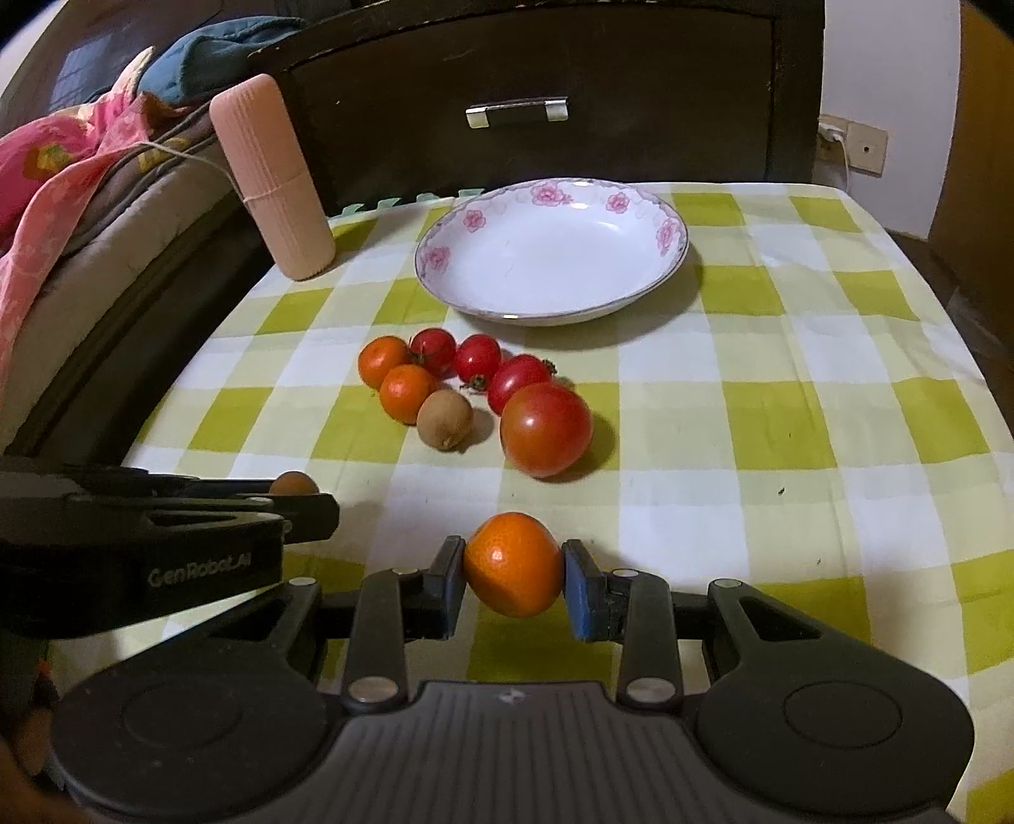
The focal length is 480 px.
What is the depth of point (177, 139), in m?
0.296
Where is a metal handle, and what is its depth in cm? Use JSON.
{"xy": [526, 109], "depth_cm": 33.3}
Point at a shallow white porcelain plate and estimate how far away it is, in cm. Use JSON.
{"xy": [558, 250], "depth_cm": 32.1}
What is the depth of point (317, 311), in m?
0.340
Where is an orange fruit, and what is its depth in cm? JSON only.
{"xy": [512, 559], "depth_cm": 12.4}
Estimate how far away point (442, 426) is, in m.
0.225
